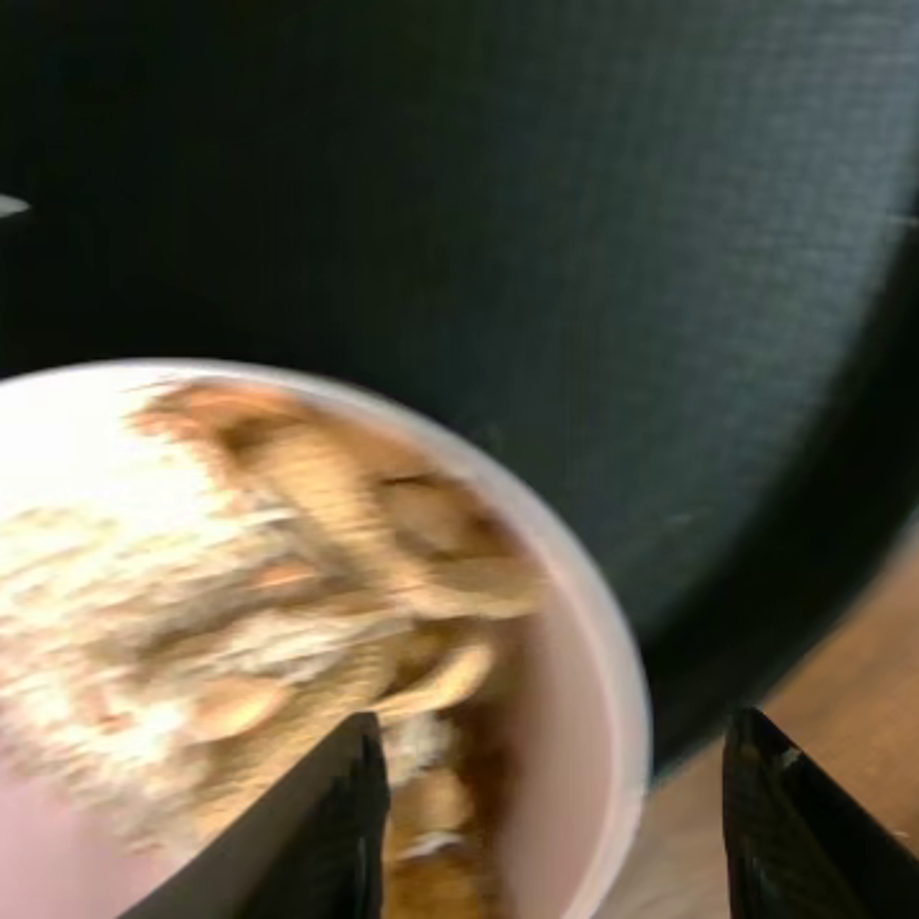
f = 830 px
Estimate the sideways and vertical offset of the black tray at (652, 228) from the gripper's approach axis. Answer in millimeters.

Right by 16 mm; up by 46 mm.

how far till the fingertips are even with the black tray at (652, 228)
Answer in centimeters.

7.2 cm.

